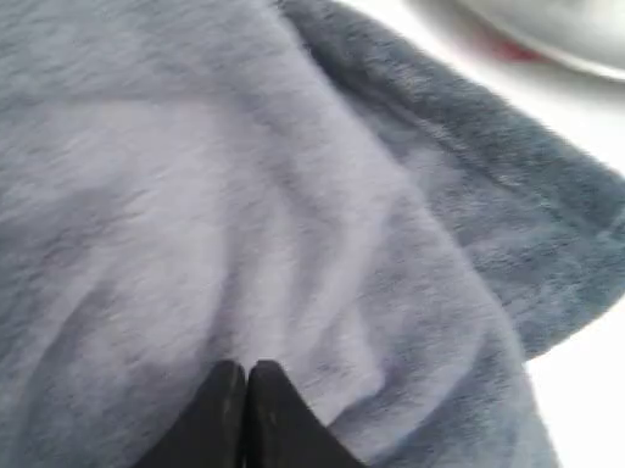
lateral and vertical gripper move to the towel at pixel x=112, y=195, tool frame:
Left: 2.9 cm and up: 4.2 cm.
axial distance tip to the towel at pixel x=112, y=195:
2.9 cm.
